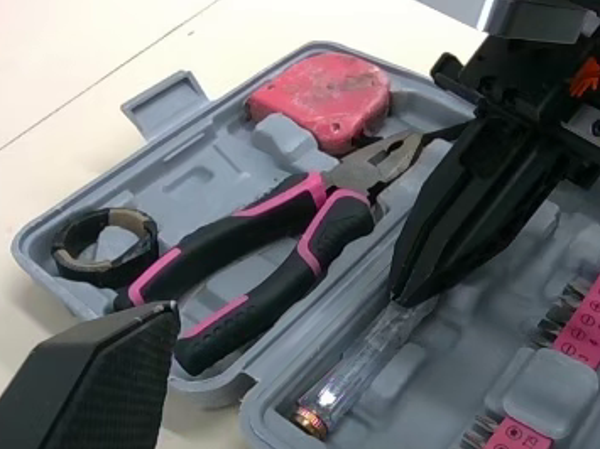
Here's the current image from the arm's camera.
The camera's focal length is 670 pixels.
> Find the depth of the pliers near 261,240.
276 millimetres
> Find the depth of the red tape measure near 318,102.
336 millimetres
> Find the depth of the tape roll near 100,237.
293 millimetres
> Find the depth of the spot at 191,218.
297 millimetres
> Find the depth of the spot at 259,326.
243 millimetres
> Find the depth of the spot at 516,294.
242 millimetres
